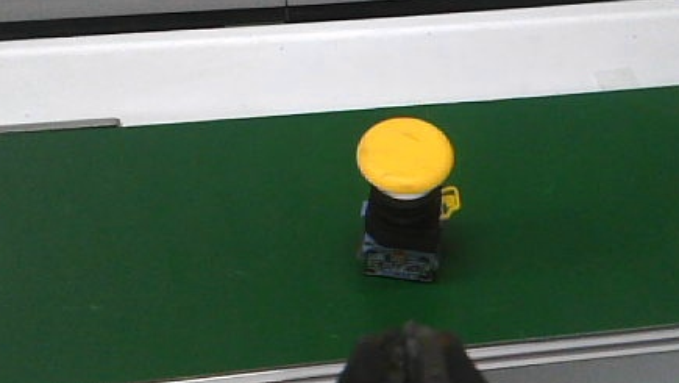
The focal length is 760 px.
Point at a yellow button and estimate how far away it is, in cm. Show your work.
Position in the image: (405, 153)
Edges: (358, 155), (453, 155)
Span in pixels = 453 - 358 = 95 px
Physical span ≈ 3.7 cm
Distance from the camera = focal length * physical span / span in pixels = 760 * 3.7 / 95 = 29.6 cm
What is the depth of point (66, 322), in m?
0.327
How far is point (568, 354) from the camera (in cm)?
33.6
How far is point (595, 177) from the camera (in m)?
0.386
